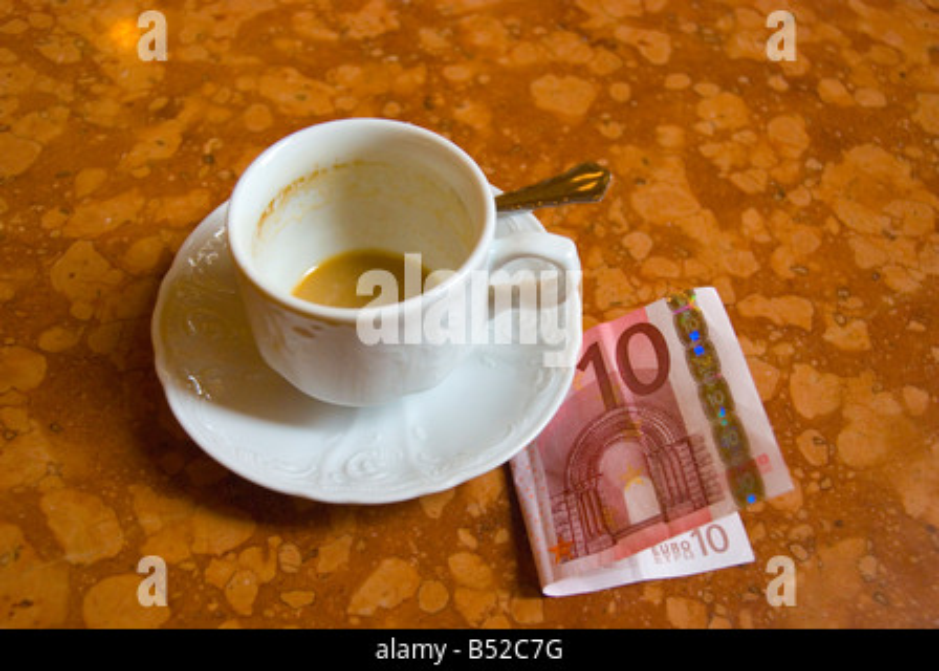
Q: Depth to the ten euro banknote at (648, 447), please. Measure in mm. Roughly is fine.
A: 334
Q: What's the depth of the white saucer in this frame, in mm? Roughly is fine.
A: 315
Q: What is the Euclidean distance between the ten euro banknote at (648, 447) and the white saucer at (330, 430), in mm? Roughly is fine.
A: 95
